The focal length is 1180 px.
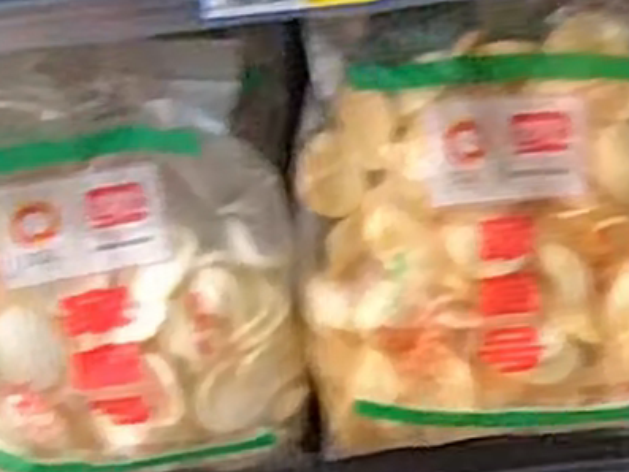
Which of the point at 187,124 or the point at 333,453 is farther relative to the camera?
the point at 333,453

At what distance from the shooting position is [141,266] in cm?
57.2

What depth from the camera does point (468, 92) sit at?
546mm

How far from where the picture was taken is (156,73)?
0.552 m

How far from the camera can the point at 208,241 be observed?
58.0 centimetres

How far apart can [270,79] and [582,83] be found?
167 mm

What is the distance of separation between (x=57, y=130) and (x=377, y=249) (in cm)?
16.2

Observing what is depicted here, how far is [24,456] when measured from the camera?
589 millimetres

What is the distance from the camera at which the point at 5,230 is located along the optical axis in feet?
1.820

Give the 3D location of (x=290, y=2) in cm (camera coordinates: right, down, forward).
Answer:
(-1.0, -9.9, 50.3)

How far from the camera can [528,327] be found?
1.884 feet

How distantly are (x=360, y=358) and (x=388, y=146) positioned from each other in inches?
4.26

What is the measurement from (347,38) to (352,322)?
136 millimetres

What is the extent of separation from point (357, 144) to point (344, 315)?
84mm

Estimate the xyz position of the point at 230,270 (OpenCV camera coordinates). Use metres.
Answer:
(-0.041, 0.017, 0.577)

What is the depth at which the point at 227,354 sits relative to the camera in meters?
0.585

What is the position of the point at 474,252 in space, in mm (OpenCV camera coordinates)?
(76, 8, 561)

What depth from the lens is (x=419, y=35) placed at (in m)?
0.552

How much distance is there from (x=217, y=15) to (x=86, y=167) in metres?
0.117
